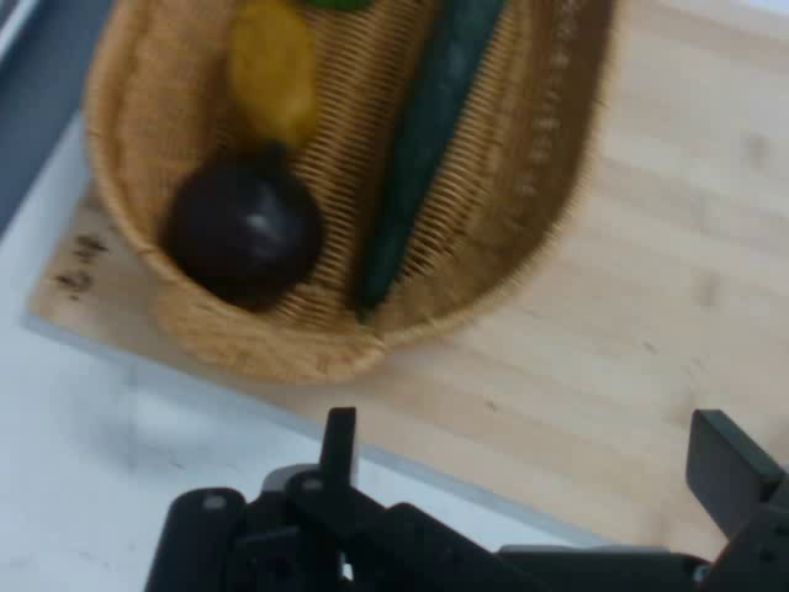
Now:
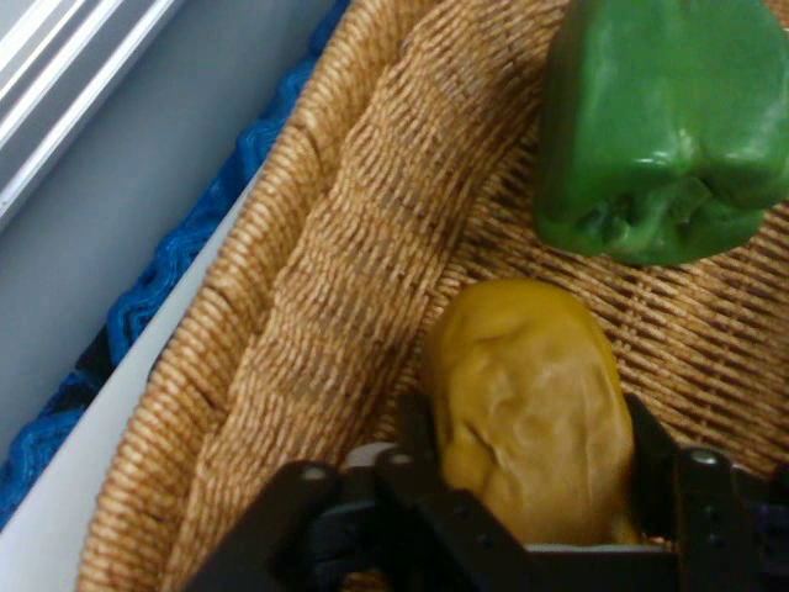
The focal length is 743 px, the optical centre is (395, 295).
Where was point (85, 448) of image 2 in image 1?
[73, 134]
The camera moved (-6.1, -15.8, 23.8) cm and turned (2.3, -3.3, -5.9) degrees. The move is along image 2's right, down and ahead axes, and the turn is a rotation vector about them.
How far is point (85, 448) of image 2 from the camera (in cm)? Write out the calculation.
Match in image 1: (73, 134)
Lens distortion: small
Without the rotation = (73, 134) rotated by (-2.3, 3.3, 5.9) degrees = (141, 139)
Parallax in y = 139 - 448 = -309 px
Pixels from centre = 139 - 295 = -156 px
Depth = (focal length × move down - pixels from centre × move ahead) / parallax = (743 × (-15.8) - (-156) × 23.8) / (-309) = (-11739.4 - (-3712.8)) / (-309) = -8026.6 / (-309) = 26.0 cm
